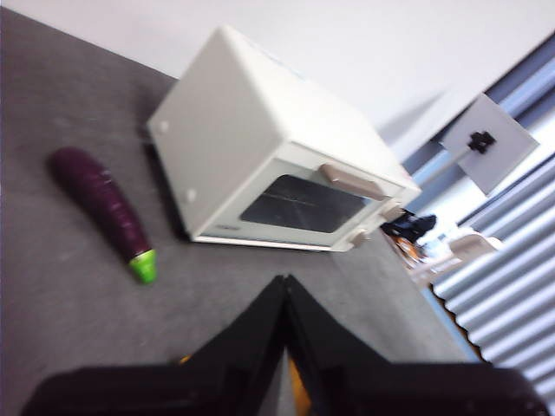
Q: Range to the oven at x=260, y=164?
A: 404 millimeters
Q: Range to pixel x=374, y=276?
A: 813 millimeters
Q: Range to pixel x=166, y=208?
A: 506 millimeters
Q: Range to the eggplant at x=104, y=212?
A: 399 millimeters
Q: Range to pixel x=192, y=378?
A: 55 millimeters
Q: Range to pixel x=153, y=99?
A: 667 millimeters
